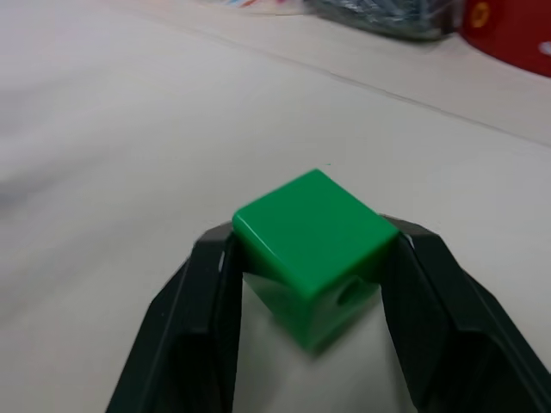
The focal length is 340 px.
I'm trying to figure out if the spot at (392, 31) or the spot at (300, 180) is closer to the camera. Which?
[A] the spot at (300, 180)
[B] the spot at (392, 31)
[A] the spot at (300, 180)
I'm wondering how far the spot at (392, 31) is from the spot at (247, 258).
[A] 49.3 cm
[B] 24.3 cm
[B] 24.3 cm
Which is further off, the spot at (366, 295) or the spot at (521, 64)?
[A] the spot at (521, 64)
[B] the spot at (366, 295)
[A] the spot at (521, 64)
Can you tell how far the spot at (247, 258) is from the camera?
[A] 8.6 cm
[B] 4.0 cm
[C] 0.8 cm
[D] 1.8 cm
[A] 8.6 cm
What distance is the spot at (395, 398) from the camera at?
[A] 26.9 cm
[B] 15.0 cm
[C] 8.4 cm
[C] 8.4 cm
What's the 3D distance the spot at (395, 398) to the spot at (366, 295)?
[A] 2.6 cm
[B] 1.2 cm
[A] 2.6 cm
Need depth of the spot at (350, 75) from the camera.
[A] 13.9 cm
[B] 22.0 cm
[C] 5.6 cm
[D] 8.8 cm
[B] 22.0 cm
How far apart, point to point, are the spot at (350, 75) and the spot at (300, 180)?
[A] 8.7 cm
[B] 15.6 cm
[B] 15.6 cm
